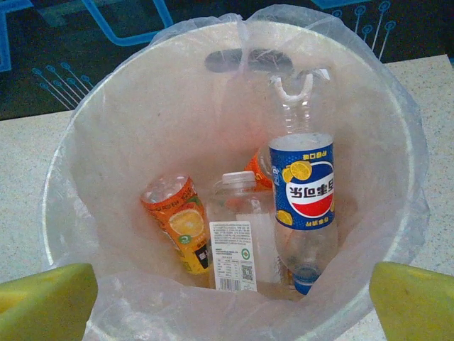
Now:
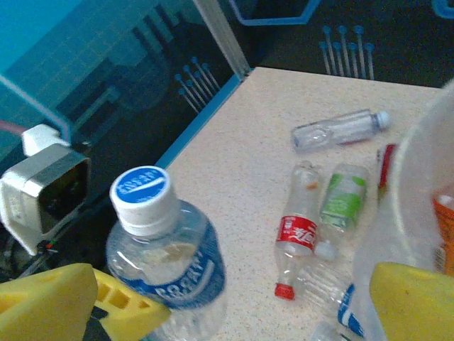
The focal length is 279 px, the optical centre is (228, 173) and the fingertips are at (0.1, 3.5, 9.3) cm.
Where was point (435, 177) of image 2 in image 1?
[135, 176]
